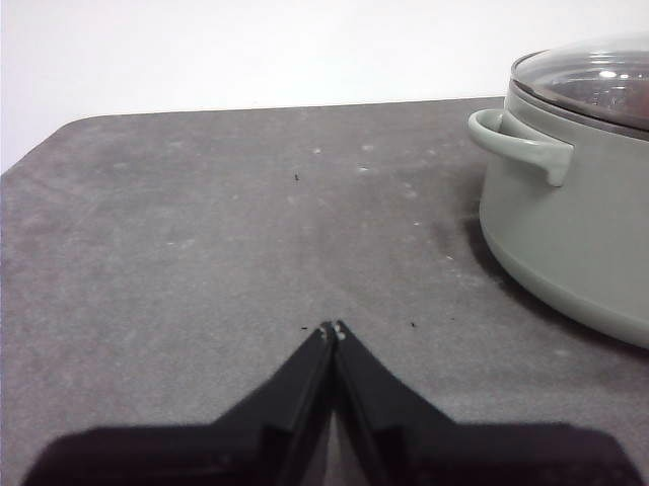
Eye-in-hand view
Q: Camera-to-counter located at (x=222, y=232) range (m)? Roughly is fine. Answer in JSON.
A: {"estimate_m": 0.42}
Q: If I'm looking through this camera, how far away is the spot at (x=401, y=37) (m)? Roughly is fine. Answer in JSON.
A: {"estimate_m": 0.72}
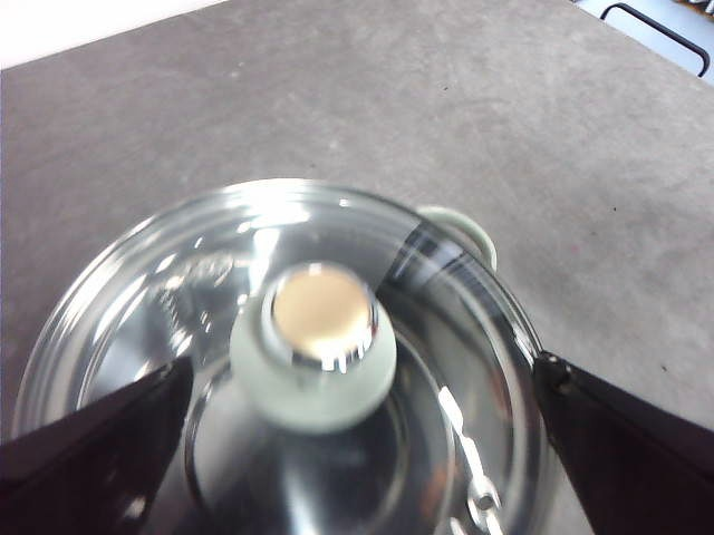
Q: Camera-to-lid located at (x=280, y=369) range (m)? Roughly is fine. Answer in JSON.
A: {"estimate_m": 0.20}
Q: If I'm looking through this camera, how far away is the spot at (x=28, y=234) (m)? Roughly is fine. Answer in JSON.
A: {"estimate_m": 0.43}
